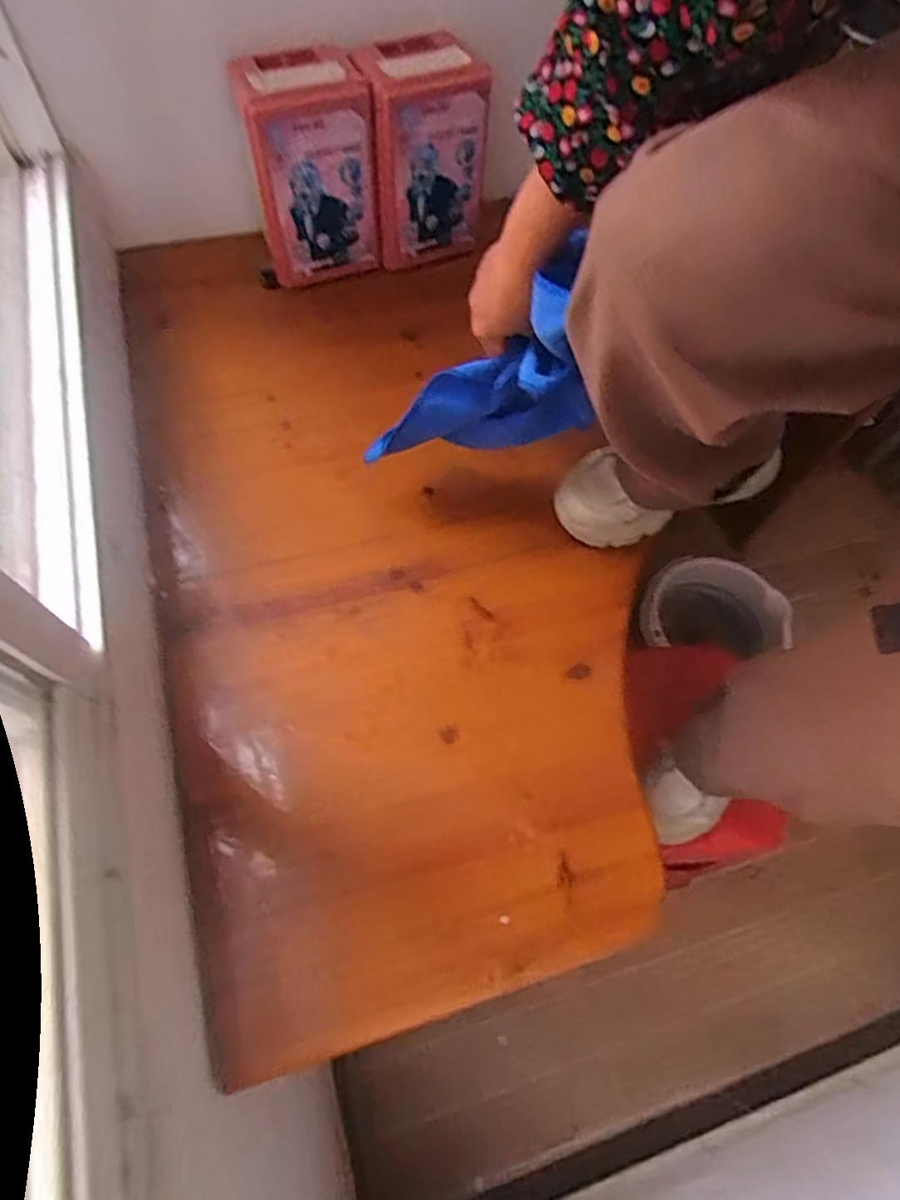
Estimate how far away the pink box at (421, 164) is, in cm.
79.5
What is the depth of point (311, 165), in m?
0.723
